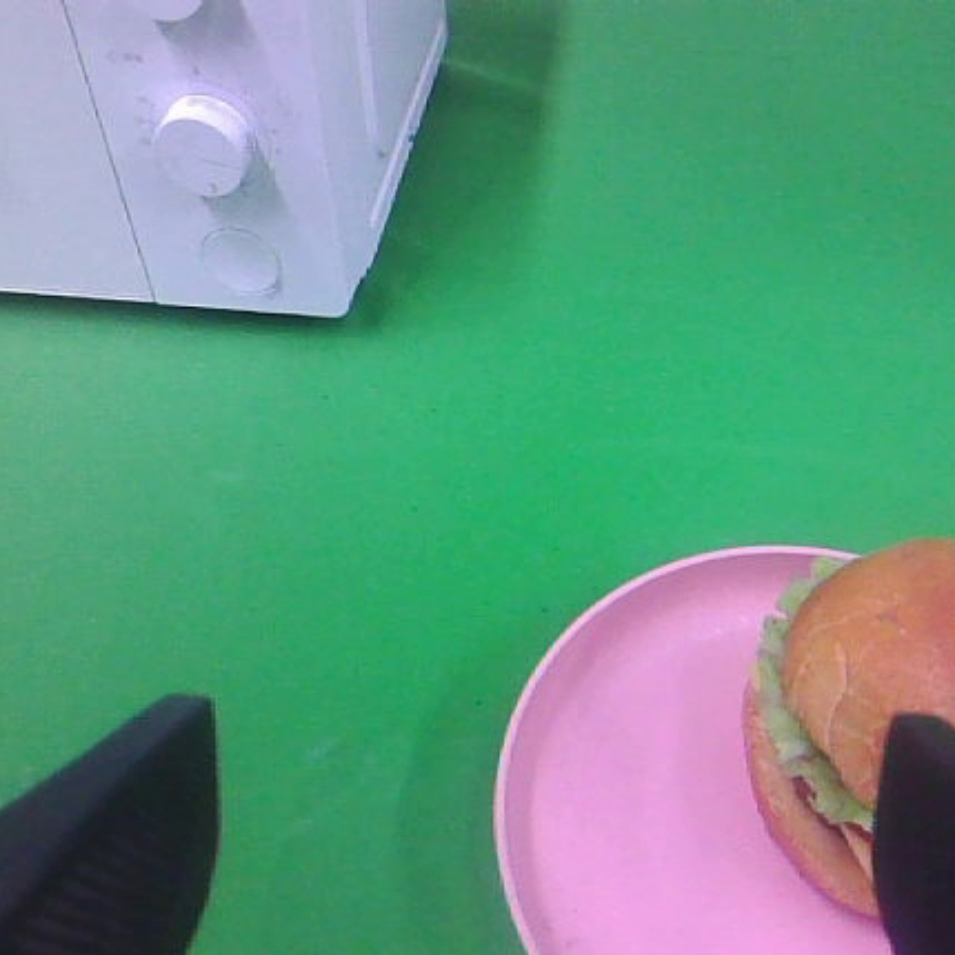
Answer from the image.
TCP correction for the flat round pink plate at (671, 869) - Right: 4 cm and down: 17 cm.
